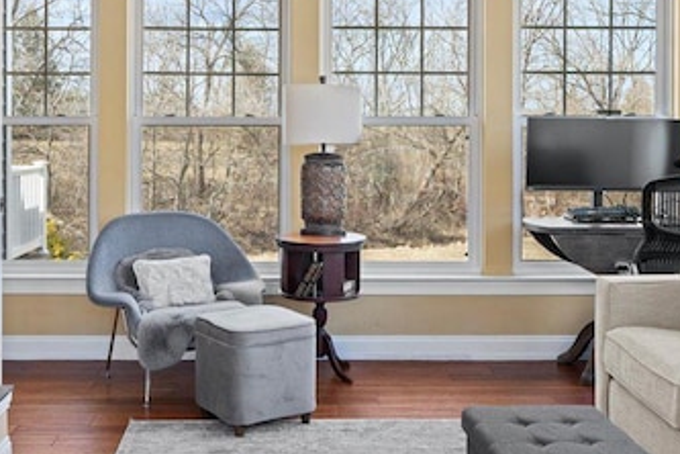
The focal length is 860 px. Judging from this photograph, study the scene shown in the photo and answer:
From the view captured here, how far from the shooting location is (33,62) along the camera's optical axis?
4.87 meters

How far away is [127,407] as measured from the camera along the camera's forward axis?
403 centimetres

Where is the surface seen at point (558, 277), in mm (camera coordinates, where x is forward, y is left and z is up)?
(5027, -1250, -282)

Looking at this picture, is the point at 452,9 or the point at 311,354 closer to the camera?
the point at 311,354

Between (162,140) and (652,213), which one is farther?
(162,140)

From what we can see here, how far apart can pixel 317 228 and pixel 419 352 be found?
3.38ft

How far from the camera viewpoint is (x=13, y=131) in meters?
4.88

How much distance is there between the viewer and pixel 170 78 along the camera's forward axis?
194 inches

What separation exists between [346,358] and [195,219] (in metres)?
1.18

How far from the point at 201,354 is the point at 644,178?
8.36ft

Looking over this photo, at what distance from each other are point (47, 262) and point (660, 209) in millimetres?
3330

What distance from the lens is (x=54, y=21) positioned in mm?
4858

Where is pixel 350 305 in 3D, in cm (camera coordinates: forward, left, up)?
(496, -5, -45)

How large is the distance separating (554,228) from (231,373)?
1859 mm

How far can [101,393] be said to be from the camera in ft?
13.9

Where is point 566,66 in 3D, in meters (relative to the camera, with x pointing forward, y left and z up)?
(5.03, -1.32, 0.94)

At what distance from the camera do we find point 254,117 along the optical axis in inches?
195

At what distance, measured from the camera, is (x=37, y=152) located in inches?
193

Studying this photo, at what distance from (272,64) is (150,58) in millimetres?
716

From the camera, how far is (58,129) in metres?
4.90

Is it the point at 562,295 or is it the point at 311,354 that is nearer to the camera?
the point at 311,354
